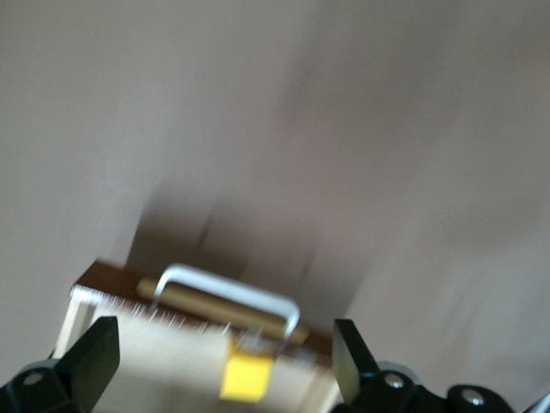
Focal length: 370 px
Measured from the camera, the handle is 43.0 cm away.
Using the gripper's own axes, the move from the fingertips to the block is 0.5 cm right, 18.7 cm down and 24.4 cm forward.
